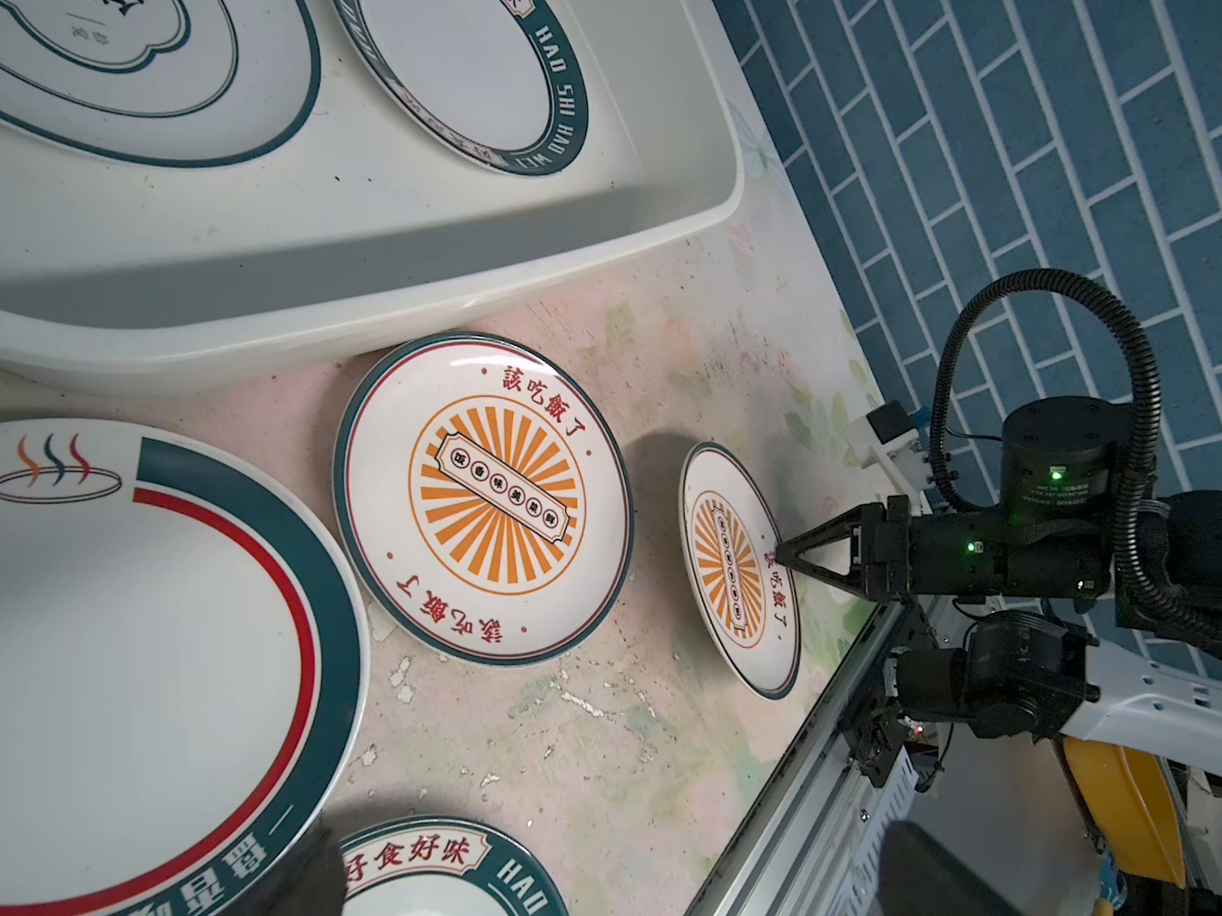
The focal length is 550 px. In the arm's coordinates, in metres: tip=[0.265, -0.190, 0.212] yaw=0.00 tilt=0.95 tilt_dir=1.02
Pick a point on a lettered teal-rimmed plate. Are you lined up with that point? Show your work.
Lettered teal-rimmed plate: pixel (454, 902)
Going straight down, the gripper lands at: (348, 769)
Gap right in the picture ≈ 0.057 m
Gap up in the picture ≈ -0.059 m
Picture right, in the arm's axes = (cos(yaw), sin(yaw)) = (cos(0.00), sin(0.00)) = (1.000, 0.000)
Picture up, in the arm's axes = (-sin(yaw), cos(yaw)) = (0.000, 1.000)
Move = gap right × picture right + gap up × picture up = 0.057 × (1.000, 0.000) + (-0.059) × (0.000, 1.000) = (0.057, -0.059) m
New position = tip + move = (0.265, -0.190) + (0.057, -0.059) = (0.322, -0.249) m
Distance to move = √(0.057² + (-0.059)²) = 0.082 m
Lined up (within 0.02 m)? 0.082 ≥ 0.02, so no
